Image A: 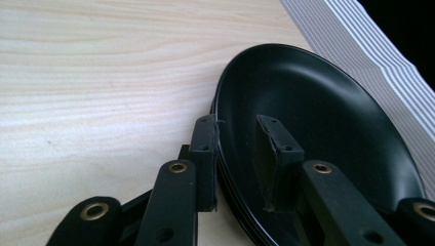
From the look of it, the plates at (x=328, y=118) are 0.23 m from the camera.
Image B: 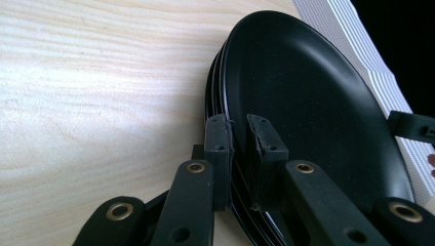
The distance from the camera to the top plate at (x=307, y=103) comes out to 0.21 m.
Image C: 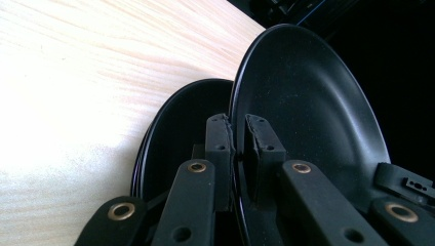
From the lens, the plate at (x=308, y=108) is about 0.21 m away.
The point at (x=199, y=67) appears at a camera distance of 0.25 m.
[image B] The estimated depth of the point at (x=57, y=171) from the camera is 0.11 m.
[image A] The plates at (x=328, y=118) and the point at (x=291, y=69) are 0.07 m apart.
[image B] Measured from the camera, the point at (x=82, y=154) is 0.11 m away.
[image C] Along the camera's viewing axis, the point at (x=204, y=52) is 0.28 m out.
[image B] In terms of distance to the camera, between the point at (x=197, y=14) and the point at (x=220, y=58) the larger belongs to the point at (x=197, y=14).
